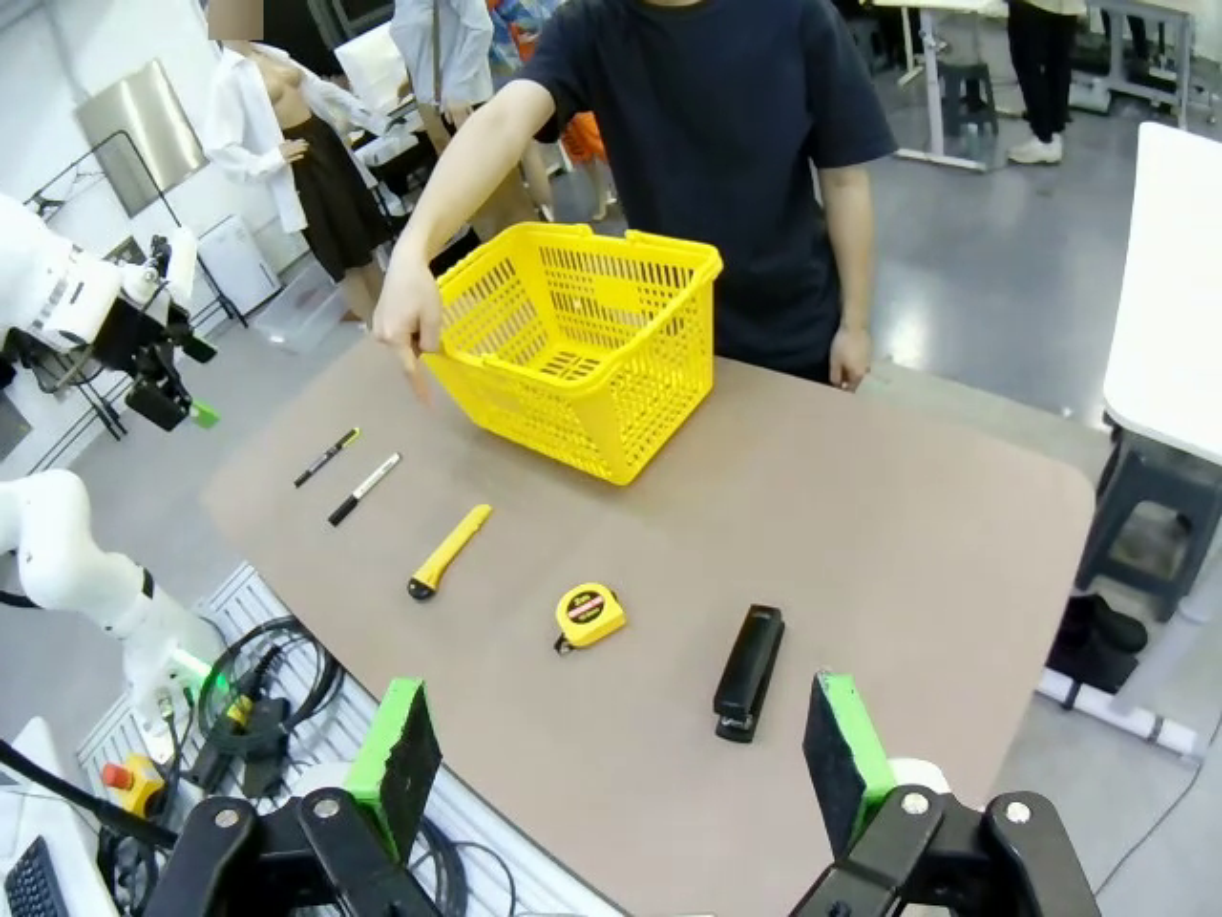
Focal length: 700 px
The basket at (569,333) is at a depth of 0.984 meters.
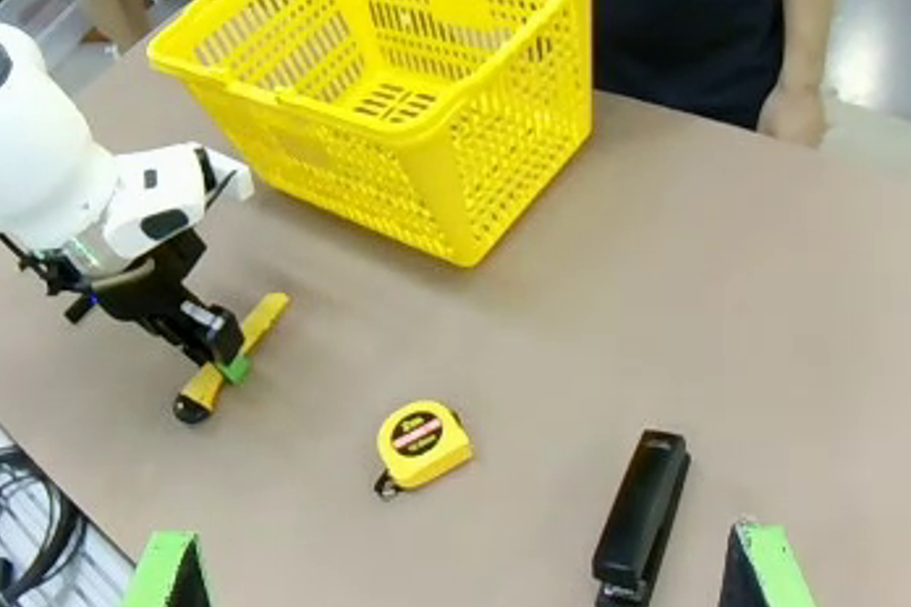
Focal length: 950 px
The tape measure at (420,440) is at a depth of 0.669 meters.
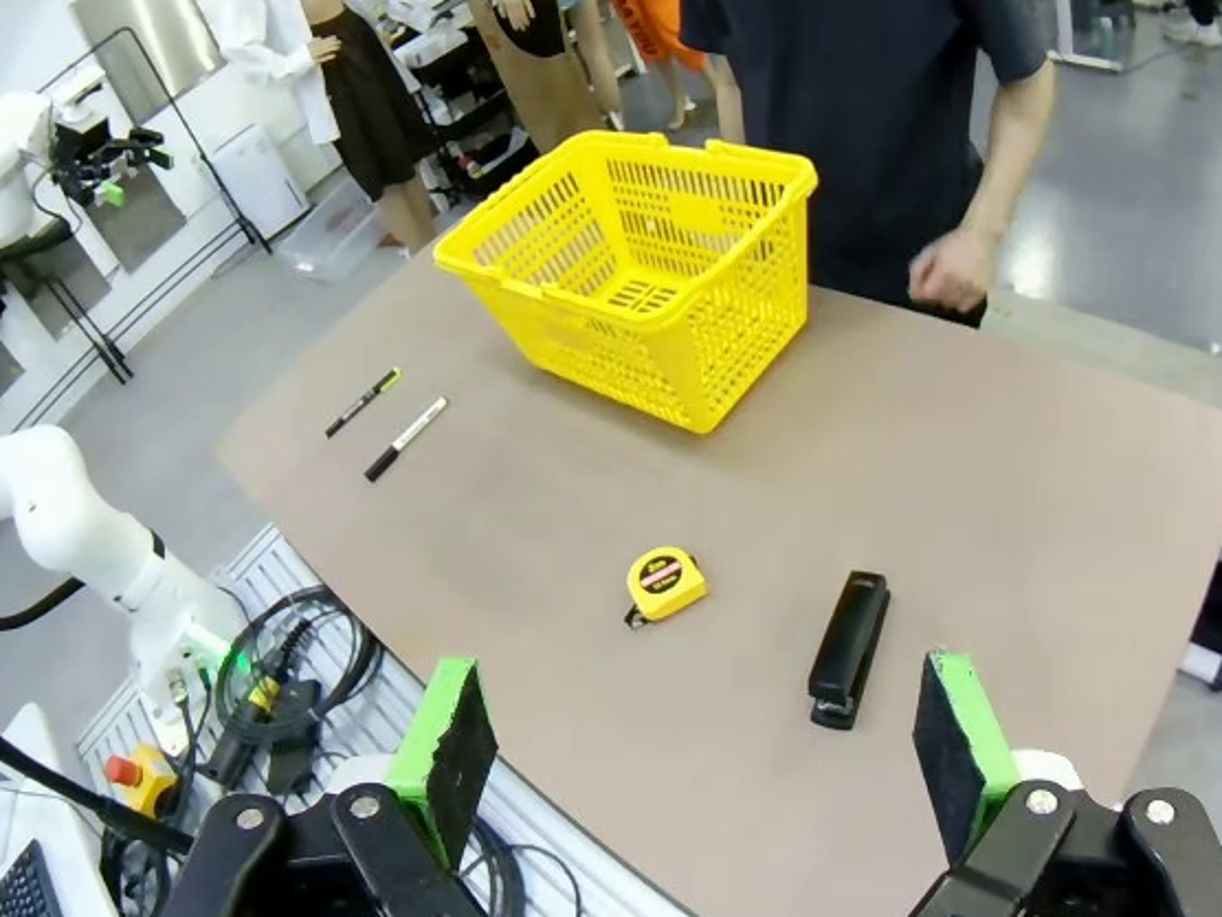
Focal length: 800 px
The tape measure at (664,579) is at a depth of 0.669 meters.
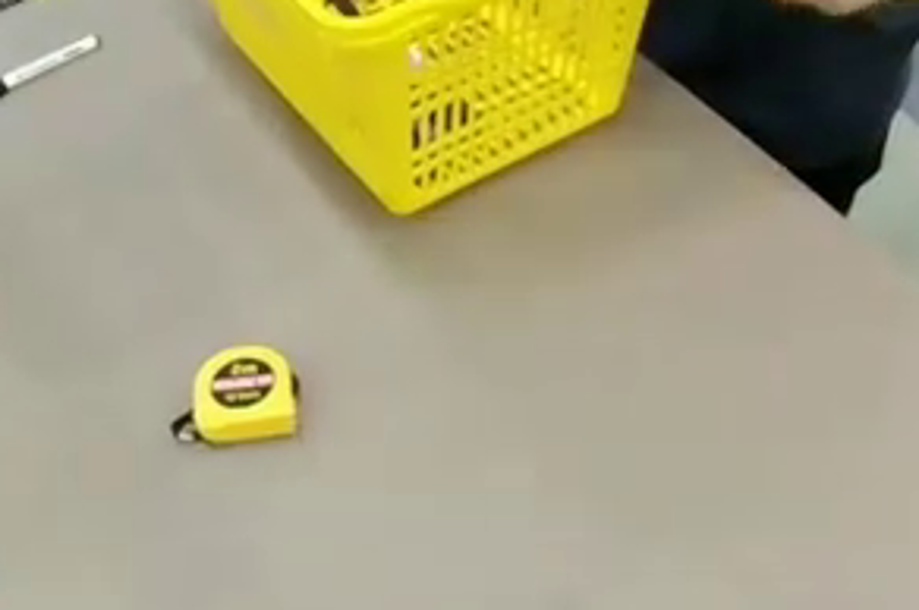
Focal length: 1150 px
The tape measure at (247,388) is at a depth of 0.668 meters.
